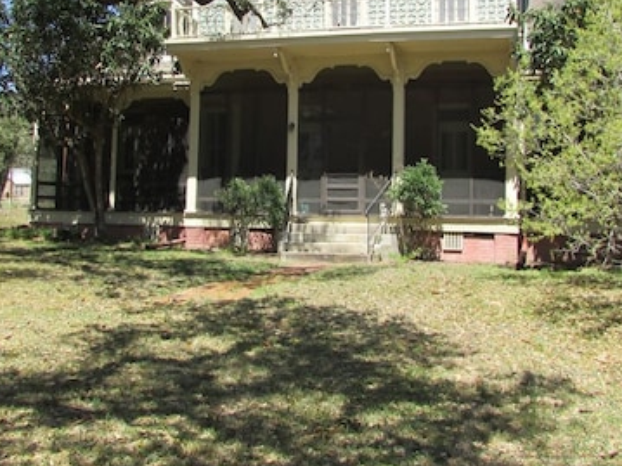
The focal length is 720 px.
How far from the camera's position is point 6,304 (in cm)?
938

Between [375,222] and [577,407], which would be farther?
[375,222]

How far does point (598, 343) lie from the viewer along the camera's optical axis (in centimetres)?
808

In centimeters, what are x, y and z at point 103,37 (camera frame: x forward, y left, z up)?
(1568, 457, 432)

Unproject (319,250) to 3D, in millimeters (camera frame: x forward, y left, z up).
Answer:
(15099, -187, -342)

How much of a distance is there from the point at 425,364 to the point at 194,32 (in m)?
12.0

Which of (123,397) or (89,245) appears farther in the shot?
(89,245)

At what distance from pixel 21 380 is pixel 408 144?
11.7 m

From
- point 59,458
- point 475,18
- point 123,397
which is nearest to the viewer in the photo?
point 59,458

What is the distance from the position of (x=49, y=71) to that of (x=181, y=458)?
13.1 meters

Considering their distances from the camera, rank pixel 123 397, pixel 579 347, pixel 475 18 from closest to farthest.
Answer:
pixel 123 397 < pixel 579 347 < pixel 475 18

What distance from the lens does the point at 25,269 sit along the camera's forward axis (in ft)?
40.8

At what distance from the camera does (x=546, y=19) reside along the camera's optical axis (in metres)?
14.0

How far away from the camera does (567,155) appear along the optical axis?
26.6 ft

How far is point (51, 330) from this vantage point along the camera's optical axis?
317 inches

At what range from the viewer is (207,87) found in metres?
17.7

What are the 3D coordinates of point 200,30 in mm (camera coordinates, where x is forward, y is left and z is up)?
(16606, 2596, 4752)

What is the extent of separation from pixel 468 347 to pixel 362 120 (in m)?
9.95

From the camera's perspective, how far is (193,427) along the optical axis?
5323 mm

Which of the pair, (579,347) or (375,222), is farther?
(375,222)

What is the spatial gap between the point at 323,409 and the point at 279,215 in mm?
10432

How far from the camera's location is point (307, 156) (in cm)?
1715

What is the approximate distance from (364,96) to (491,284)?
709 centimetres
